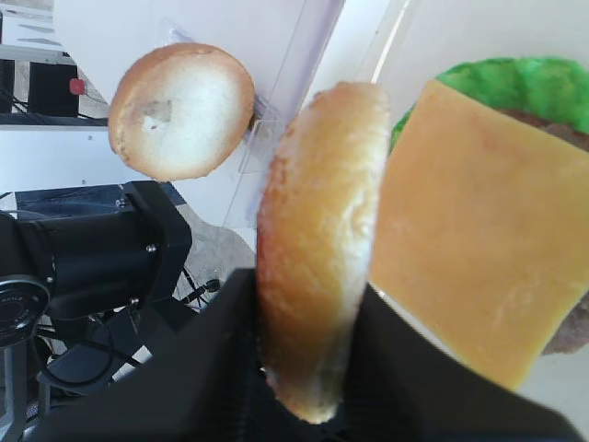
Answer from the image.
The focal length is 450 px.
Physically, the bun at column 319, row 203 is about 0.079 m in length.
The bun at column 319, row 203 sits 0.089 m from the camera.
